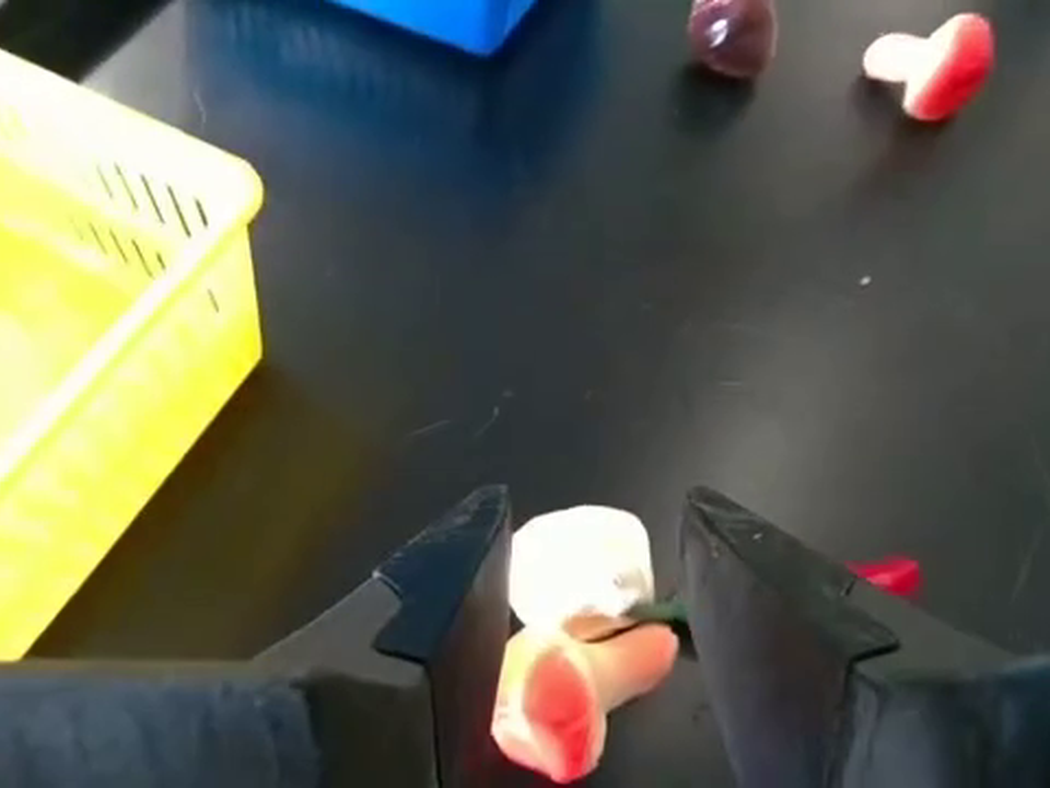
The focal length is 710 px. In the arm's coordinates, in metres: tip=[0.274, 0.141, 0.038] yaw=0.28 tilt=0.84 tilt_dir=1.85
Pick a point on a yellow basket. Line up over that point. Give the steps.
Yellow basket: pixel (49, 331)
Going straight down, the gripper lands at: (590, 579)
Error right in the image ≈ -0.130 m
Error up in the image ≈ 0.062 m
Image right, in the arm's axes = (cos(yaw), sin(yaw)) = (cos(0.28), sin(0.28)) = (0.961, 0.276)
Image up, in the arm's axes = (-sin(yaw), cos(yaw)) = (-0.276, 0.961)
Move = error right · image right + error up · image up = -0.130 · (0.961, 0.276) + 0.062 · (-0.276, 0.961) = (-0.142, 0.024) m
Goal = tip + move = (0.274, 0.141) + (-0.142, 0.024) = (0.132, 0.165) m
Distance to move = √((-0.142)² + 0.024²) = 0.144 m
Lined up to begin with (within 0.02 m)? 0.144 ≥ 0.02, so no
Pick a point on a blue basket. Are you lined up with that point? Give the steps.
Blue basket: pixel (477, 33)
Going straight down, the gripper lands at: (590, 579)
Error right in the image ≈ -0.028 m
Error up in the image ≈ 0.165 m
Image right, in the arm's axes = (cos(yaw), sin(yaw)) = (cos(0.28), sin(0.28)) = (0.961, 0.276)
Image up, in the arm's axes = (-sin(yaw), cos(yaw)) = (-0.276, 0.961)
Move = error right · image right + error up · image up = -0.028 · (0.961, 0.276) + 0.165 · (-0.276, 0.961) = (-0.072, 0.151) m
Goal = tip + move = (0.274, 0.141) + (-0.072, 0.151) = (0.202, 0.292) m
Distance to move = √((-0.072)² + 0.151²) = 0.167 m
Lined up (within 0.02 m)? 0.167 ≥ 0.02, so no
